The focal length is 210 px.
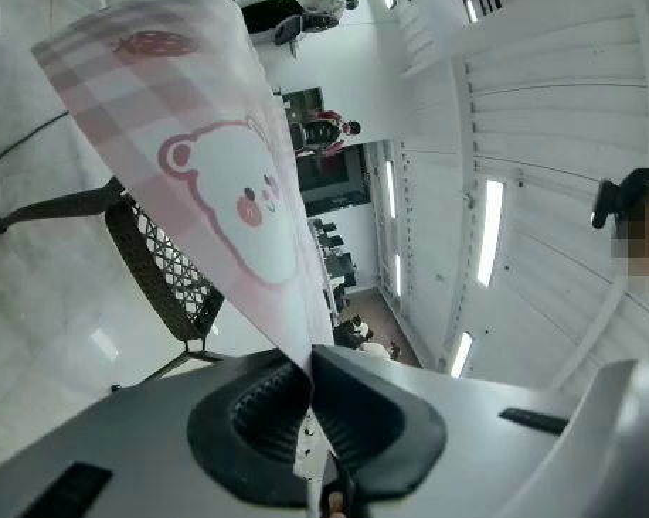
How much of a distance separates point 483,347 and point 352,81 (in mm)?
4518

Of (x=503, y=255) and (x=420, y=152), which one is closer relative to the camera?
(x=503, y=255)

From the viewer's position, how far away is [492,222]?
2.154m

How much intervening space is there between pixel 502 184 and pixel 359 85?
8.292 feet

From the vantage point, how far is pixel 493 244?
2226mm

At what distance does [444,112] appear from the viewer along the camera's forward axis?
2.171 m

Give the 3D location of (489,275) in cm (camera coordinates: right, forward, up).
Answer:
(211.1, 241.3, -23.2)

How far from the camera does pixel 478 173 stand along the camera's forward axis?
2115 mm

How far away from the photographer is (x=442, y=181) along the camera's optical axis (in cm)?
269.4

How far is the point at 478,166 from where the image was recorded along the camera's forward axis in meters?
2.074

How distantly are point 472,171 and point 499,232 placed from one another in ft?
2.539

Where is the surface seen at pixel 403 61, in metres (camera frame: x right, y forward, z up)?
(1.284, 2.457, 3.001)

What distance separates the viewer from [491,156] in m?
1.863

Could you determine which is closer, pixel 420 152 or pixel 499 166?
pixel 499 166

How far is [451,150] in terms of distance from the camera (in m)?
2.344

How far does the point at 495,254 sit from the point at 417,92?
2368 millimetres

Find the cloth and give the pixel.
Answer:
(233, 194)

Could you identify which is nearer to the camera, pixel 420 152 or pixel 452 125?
pixel 452 125
